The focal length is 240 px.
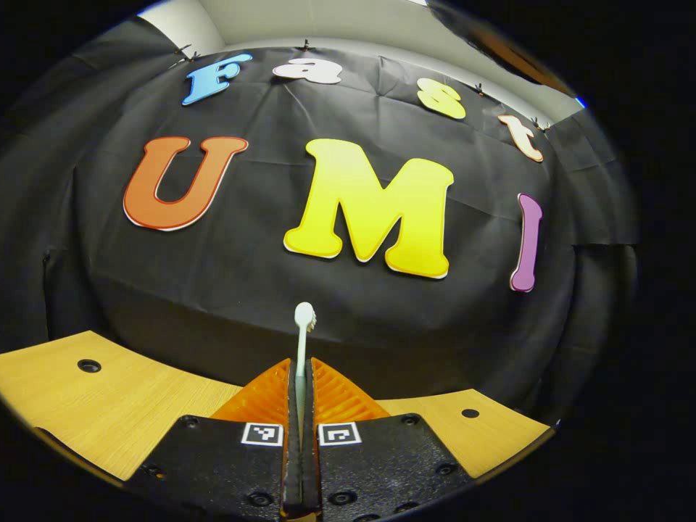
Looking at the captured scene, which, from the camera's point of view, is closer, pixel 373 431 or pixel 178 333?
pixel 373 431

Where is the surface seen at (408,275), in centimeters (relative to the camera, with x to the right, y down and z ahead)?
(11.7, 3.0, 43.1)

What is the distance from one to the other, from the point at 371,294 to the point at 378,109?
0.547 meters

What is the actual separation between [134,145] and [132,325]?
1.717 ft

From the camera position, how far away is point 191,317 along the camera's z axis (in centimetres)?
31.6

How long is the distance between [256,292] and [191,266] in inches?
5.18

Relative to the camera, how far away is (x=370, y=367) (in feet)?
1.252

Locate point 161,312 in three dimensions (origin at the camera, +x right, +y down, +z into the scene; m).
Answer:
(-0.328, 0.108, 0.301)

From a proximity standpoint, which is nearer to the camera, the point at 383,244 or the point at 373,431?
the point at 373,431

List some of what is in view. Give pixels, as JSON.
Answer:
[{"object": "tabletop", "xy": [88, 391]}]

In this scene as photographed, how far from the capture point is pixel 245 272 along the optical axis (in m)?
0.359

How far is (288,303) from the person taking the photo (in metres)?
0.367

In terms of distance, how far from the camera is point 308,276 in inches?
15.19

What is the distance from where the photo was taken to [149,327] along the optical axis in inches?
11.39

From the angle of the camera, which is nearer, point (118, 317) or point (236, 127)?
point (118, 317)

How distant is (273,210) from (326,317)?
237 millimetres

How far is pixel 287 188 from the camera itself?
0.410 m

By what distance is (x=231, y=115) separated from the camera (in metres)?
0.421
